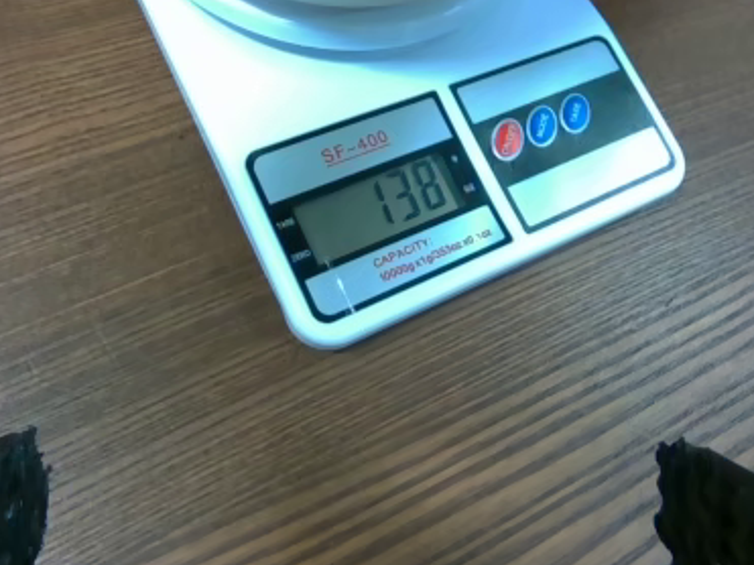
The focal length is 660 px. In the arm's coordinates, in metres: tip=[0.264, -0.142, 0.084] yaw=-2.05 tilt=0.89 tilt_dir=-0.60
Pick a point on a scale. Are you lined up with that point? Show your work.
Scale: pixel (435, 133)
Going straight down, the gripper lands at: (313, 505)
Offset right in the picture ≈ 0.033 m
Offset up in the picture ≈ 0.111 m
Picture right, in the arm's axes = (cos(yaw), sin(yaw)) = (cos(-2.05), sin(-2.05)) = (-0.461, -0.887)
Picture up, in the arm's axes = (-sin(yaw), cos(yaw)) = (0.887, -0.461)
Move = offset right · picture right + offset up · picture up = 0.033 · (-0.461, -0.887) + 0.111 · (0.887, -0.461) = (0.083, -0.080) m
Goal = tip + move = (0.264, -0.142) + (0.083, -0.080) = (0.347, -0.222) m
Length of the move = √(0.083² + (-0.080)²) = 0.115 m
Lined up (within 0.02 m)? 0.115 ≥ 0.02, so no
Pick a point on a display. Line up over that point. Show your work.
Display: pixel (391, 202)
Going straight down, the gripper lands at: (313, 505)
Offset right in the picture ≈ 0.019 m
Offset up in the picture ≈ 0.085 m
Picture right, in the arm's axes = (cos(yaw), sin(yaw)) = (cos(-2.05), sin(-2.05)) = (-0.461, -0.887)
Picture up, in the arm's axes = (-sin(yaw), cos(yaw)) = (0.887, -0.461)
Move = offset right · picture right + offset up · picture up = 0.019 · (-0.461, -0.887) + 0.085 · (0.887, -0.461) = (0.067, -0.056) m
Goal = tip + move = (0.264, -0.142) + (0.067, -0.056) = (0.331, -0.198) m
Length of the move = √(0.067² + (-0.056)²) = 0.087 m
Lined up to begin with (within 0.02 m)? 0.087 ≥ 0.02, so no
